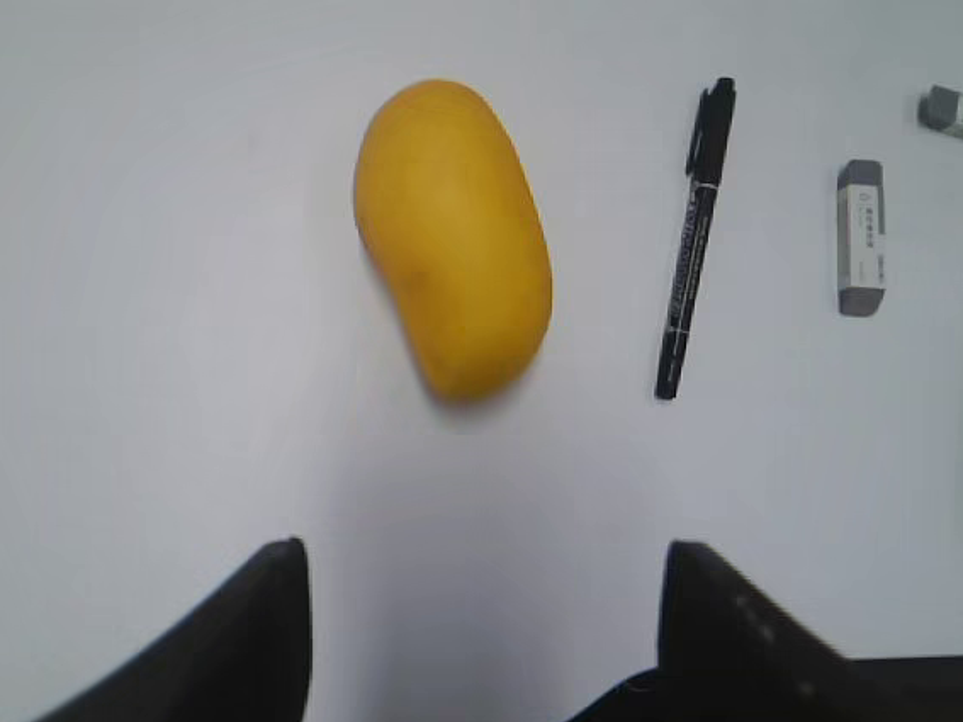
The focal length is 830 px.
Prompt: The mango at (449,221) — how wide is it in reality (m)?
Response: Roughly 0.060 m.

